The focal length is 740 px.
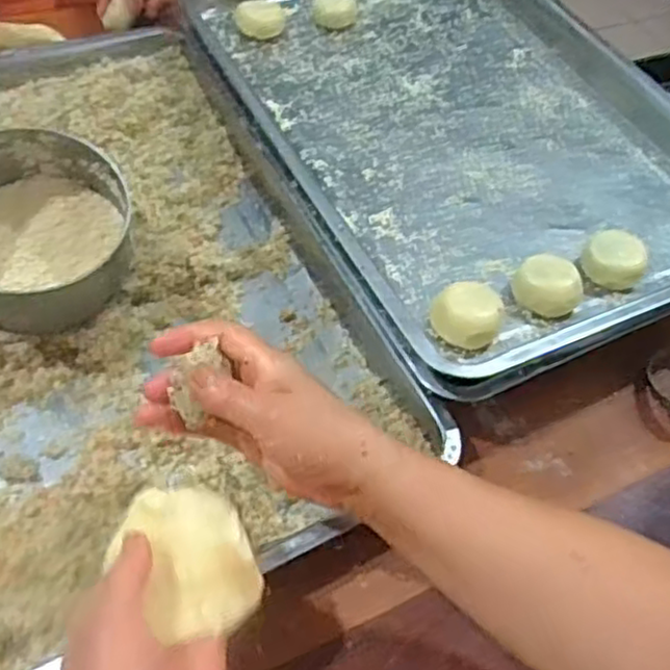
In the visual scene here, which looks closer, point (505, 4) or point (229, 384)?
point (229, 384)

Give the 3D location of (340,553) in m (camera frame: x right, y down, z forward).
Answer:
(0.004, 0.148, 0.513)

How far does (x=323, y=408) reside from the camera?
0.42 m

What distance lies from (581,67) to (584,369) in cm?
38.0

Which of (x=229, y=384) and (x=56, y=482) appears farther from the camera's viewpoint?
(x=56, y=482)

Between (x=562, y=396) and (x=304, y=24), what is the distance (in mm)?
521

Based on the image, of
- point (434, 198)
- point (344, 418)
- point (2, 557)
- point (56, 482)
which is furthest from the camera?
point (434, 198)

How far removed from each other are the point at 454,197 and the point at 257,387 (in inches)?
12.57

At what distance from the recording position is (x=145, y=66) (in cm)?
76.5

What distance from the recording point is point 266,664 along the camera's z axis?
1.542 feet

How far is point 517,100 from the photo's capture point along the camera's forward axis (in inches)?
29.71

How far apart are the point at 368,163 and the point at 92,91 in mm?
288

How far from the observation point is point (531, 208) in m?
0.66

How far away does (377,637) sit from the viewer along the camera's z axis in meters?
0.48

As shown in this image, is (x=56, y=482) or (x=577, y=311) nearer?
(x=56, y=482)

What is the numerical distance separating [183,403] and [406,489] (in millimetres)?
138

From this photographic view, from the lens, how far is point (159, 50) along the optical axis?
0.80m

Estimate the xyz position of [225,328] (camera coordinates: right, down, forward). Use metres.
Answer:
(-0.066, -0.004, 0.451)

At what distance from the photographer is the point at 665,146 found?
0.70m

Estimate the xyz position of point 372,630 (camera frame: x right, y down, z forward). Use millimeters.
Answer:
(25, 188, 483)

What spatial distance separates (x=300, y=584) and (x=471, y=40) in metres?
0.62

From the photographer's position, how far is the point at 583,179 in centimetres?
67.6

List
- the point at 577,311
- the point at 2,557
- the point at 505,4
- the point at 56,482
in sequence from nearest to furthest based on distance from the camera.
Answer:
the point at 2,557, the point at 56,482, the point at 577,311, the point at 505,4
